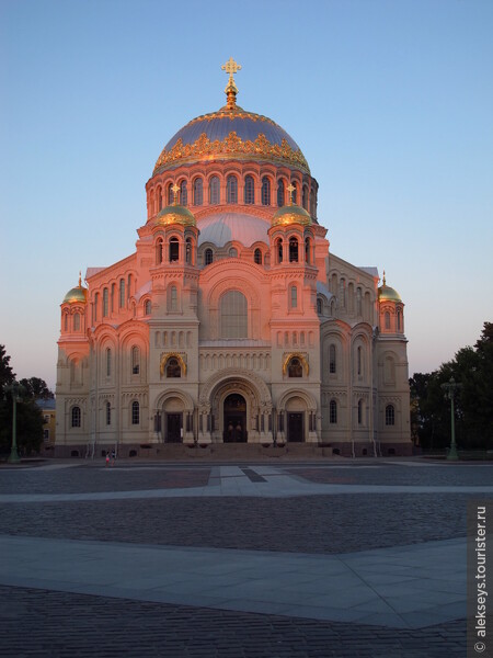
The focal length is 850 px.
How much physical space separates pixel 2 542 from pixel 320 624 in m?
8.05

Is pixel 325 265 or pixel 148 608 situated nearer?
pixel 148 608

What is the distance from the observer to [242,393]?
69250 millimetres

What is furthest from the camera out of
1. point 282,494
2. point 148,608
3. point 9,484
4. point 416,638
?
point 9,484

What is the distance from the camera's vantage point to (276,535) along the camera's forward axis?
15188mm

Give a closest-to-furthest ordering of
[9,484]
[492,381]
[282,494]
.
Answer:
[282,494] → [9,484] → [492,381]

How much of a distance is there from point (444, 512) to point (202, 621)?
1165 centimetres

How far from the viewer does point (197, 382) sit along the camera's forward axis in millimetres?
67000

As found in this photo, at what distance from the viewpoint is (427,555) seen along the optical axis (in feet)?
40.1

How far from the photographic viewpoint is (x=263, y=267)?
71.2 m

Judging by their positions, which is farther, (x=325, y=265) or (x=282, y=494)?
(x=325, y=265)

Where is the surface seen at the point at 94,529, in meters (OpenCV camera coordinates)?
(-2.94, 3.87, 16.48)

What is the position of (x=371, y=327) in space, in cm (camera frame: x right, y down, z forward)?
(1108, -15, 7525)

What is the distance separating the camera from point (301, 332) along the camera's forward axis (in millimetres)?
68125

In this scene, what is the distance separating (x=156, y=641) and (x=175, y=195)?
67.9 metres

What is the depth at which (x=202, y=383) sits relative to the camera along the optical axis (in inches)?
2643

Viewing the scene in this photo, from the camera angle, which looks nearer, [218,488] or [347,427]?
[218,488]

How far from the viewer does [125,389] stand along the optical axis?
232 ft

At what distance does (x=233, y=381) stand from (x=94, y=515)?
4940cm

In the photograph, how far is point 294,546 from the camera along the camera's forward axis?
13766 mm

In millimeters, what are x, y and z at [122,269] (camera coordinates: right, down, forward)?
(-11533, -5538, 79000)

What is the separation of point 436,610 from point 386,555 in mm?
3923

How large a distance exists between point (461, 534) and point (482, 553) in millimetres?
2865
